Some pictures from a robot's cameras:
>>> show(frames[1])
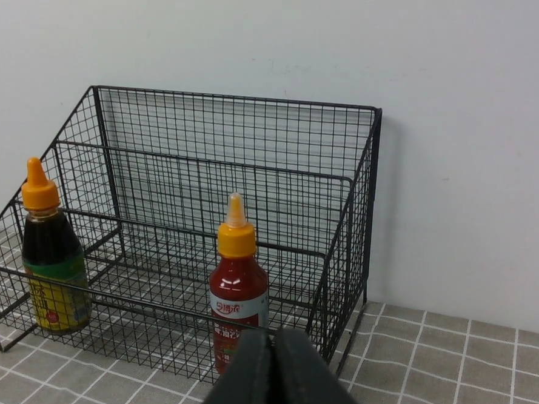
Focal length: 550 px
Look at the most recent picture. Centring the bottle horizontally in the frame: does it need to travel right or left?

right

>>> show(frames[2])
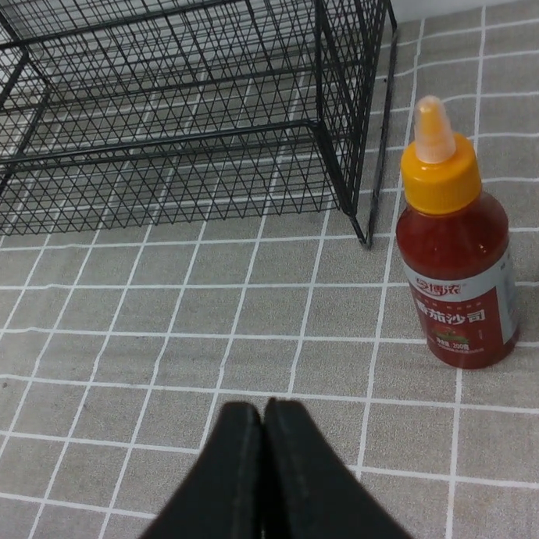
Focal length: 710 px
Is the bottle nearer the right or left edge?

right

